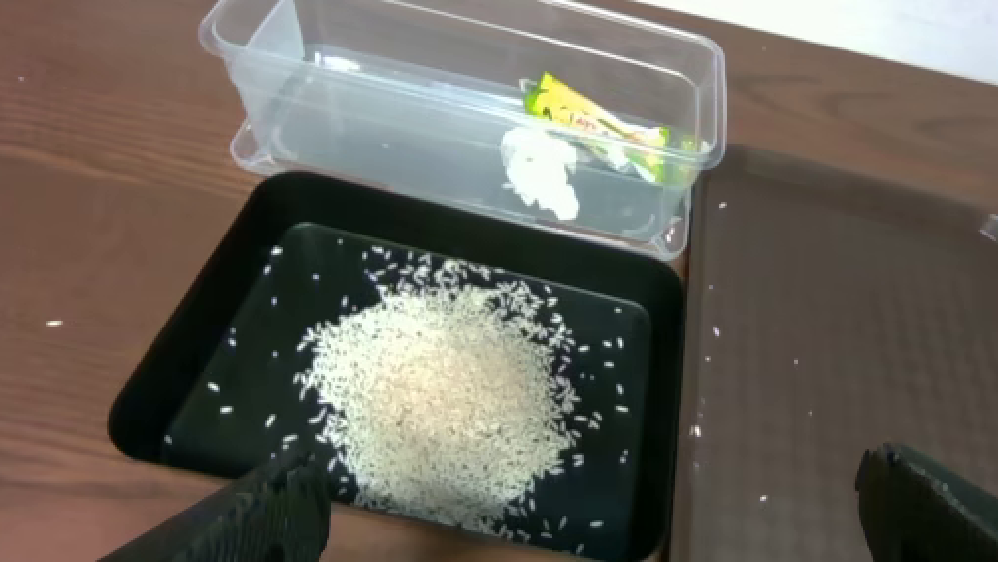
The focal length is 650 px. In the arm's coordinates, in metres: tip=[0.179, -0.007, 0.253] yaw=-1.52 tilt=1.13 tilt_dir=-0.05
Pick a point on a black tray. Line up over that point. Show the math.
Black tray: pixel (313, 216)
Spot straight below the gripper: below the picture
Error right in the picture: about -0.129 m
Error up in the picture: about 0.243 m
Picture right, in the arm's axes = (cos(yaw), sin(yaw)) = (cos(-1.52), sin(-1.52)) = (0.051, -0.999)
Picture up, in the arm's axes = (-sin(yaw), cos(yaw)) = (0.999, 0.051)
Move = error right * picture right + error up * picture up = -0.129 * (0.051, -0.999) + 0.243 * (0.999, 0.051) = (0.236, 0.141) m
Goal = tip + move = (0.179, -0.007) + (0.236, 0.141) = (0.415, 0.134) m
Length of the move = sqrt(0.236^2 + 0.141^2) = 0.275 m
Lined up already (within 0.02 m)? 0.275 >= 0.02, so no
